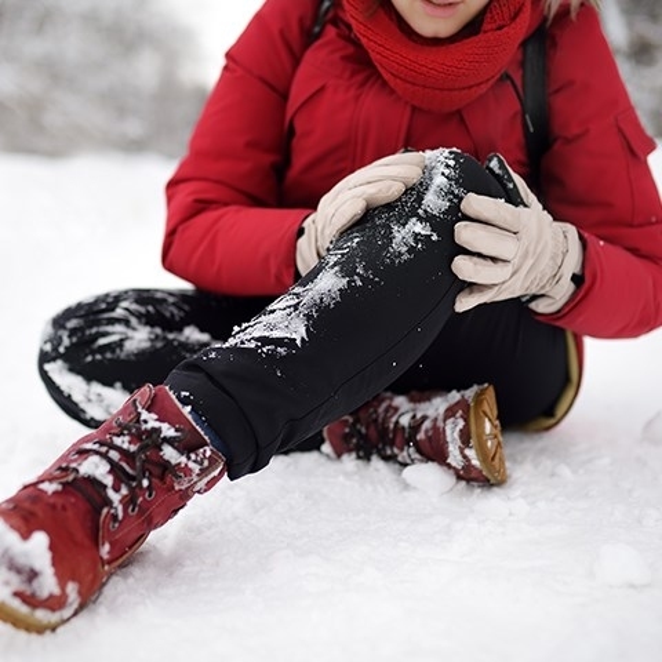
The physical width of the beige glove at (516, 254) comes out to 0.13 metres.
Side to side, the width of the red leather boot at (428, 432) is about 0.09 metres.
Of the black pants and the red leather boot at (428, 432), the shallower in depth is the black pants.
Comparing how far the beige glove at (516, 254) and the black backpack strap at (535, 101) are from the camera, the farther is the black backpack strap.
